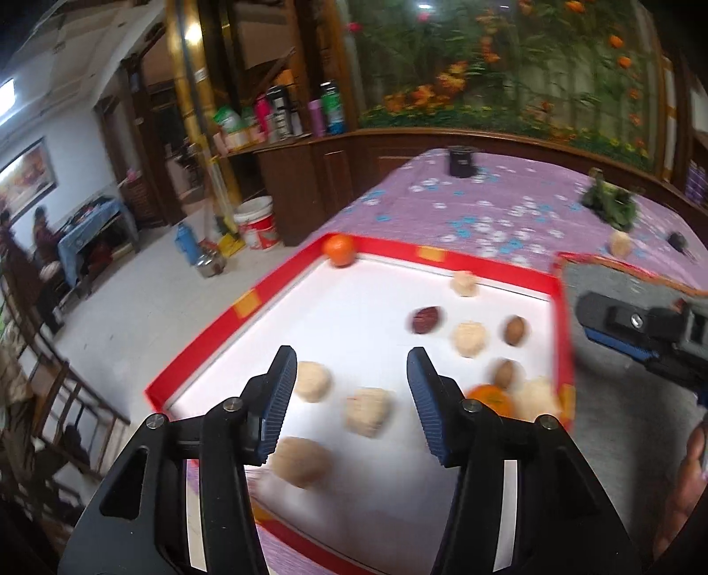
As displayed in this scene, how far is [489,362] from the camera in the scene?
17.6 centimetres

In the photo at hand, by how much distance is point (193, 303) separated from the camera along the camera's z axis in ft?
5.327

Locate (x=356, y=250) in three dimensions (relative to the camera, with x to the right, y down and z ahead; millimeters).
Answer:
(7, -45, 310)

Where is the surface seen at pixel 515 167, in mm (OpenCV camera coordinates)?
(412, -302, 540)

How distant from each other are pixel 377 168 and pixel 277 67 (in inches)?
43.98

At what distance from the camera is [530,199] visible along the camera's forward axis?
1.295ft

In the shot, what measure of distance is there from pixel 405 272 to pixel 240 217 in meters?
1.836

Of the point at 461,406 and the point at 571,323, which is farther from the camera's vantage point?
the point at 571,323

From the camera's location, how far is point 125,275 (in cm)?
221.0

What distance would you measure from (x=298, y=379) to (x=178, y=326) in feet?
5.474

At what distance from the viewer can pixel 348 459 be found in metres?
0.137

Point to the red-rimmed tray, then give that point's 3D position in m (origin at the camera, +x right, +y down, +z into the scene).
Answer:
(283,288), at (-0.067, -0.001, 0.269)

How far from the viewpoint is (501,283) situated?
9.30 inches

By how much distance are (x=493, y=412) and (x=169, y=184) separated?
397.8cm

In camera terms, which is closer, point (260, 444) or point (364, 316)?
point (260, 444)

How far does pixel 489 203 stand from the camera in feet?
1.284

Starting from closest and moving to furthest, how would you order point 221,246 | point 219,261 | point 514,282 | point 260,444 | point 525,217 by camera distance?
point 260,444 → point 514,282 → point 525,217 → point 219,261 → point 221,246

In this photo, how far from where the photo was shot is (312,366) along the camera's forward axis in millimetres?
175
